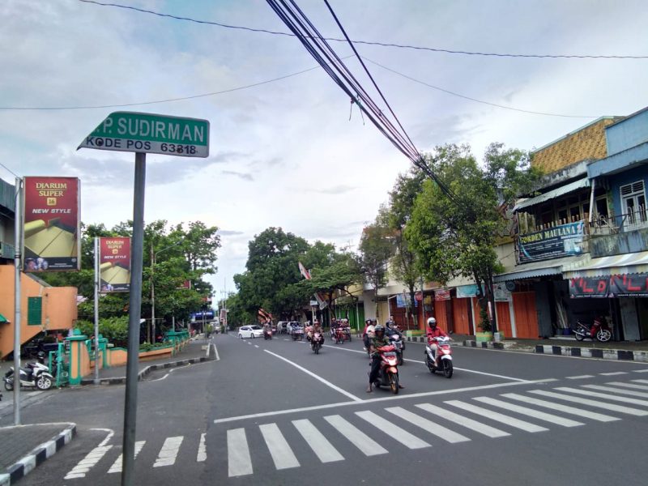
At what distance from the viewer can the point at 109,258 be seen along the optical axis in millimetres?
16328

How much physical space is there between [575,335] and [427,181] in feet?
30.4

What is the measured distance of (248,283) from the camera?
186ft

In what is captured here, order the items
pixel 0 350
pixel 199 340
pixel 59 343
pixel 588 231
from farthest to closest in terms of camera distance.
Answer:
1. pixel 199 340
2. pixel 0 350
3. pixel 588 231
4. pixel 59 343

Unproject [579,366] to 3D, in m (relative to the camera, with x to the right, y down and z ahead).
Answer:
(6.75, 3.26, 12.41)

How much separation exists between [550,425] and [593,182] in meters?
14.1

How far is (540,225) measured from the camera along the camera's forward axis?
22.2m

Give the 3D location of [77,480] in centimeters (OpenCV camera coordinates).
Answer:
(-289, 278, 549)

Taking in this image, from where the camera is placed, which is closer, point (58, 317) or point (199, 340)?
point (58, 317)

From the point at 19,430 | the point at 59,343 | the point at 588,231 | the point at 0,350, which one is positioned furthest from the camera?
the point at 0,350

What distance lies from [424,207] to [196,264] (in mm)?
27815

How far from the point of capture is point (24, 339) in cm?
2342

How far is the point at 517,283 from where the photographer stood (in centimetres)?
2358

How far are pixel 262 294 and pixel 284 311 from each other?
7668 mm

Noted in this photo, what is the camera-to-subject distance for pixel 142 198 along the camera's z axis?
365 centimetres

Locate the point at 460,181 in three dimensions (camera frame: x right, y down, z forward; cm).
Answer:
(600, -269, 2062)

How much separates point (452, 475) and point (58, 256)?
314 inches

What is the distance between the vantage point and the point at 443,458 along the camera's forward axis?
536 cm

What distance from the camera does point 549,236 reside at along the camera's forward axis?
19.7 meters

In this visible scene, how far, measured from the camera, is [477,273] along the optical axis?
2177 centimetres

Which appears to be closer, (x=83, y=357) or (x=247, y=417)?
(x=247, y=417)

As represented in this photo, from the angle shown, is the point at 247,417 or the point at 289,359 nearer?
the point at 247,417

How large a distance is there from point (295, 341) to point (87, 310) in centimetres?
1574
